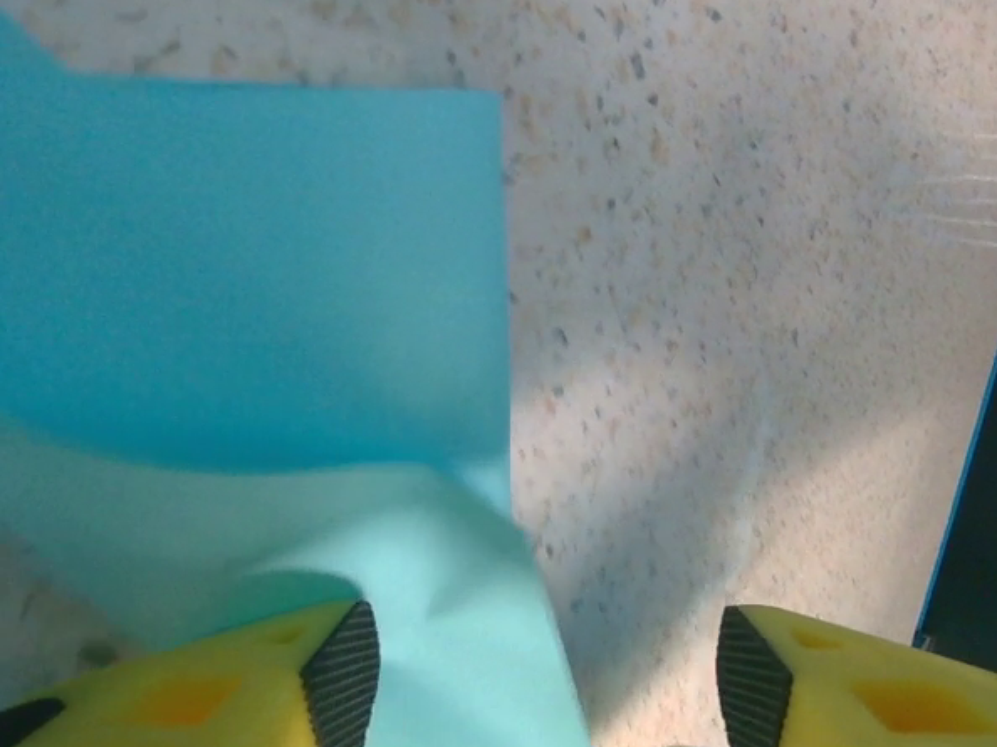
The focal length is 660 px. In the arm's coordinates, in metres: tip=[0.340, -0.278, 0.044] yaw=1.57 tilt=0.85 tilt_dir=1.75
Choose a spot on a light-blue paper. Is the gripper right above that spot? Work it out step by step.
Light-blue paper: pixel (255, 274)
Where the gripper would land: (437, 569)
Error right in the image ≈ -0.022 m
Error up in the image ≈ 0.051 m
Image right, in the arm's axes = (cos(yaw), sin(yaw)) = (cos(1.57), sin(1.57)) = (0.001, 1.000)
Image up, in the arm's axes = (-sin(yaw), cos(yaw)) = (-1.000, 0.001)
Move = error right × image right + error up × image up = -0.022 × (0.001, 1.000) + 0.051 × (-1.000, 0.001) = (-0.051, -0.022) m
Goal = tip + move = (0.340, -0.278) + (-0.051, -0.022) = (0.289, -0.300) m
Length of the move = √((-0.051)² + (-0.022)²) = 0.056 m
Lined up (within 0.02 m)? 0.056 ≥ 0.02, so no
